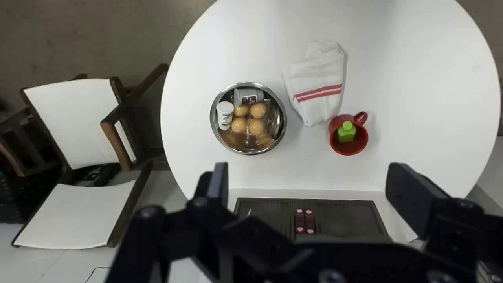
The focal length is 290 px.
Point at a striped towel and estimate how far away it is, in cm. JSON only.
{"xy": [320, 76], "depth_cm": 73.4}
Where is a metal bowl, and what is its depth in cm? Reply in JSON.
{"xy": [248, 152], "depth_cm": 78.2}
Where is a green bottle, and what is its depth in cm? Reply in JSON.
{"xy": [346, 134], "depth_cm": 72.6}
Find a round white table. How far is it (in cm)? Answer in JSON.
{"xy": [424, 98], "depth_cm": 72.8}
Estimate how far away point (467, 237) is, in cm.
9.0
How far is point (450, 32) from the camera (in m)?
0.660
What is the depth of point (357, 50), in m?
0.707
